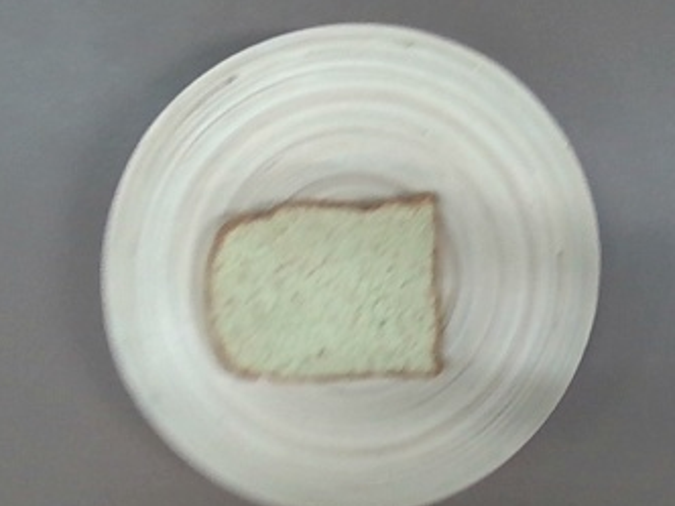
Prompt: What's the depth of the point at column 460, row 185 in this frame? [centimetres] Number only.
Response: 49.8

Prompt: is the point at column 64, row 263 further away than 30 cm from cam
(Y/N)
Response: Y.

Prompt: Depth to the point at column 236, row 387, please. [centimetres] Number only.
Response: 49.3

Prompt: In three-dimensional space, how far apart are the point at column 64, row 263 and the point at column 606, row 139? [centimetres] Number only.
Response: 35.9

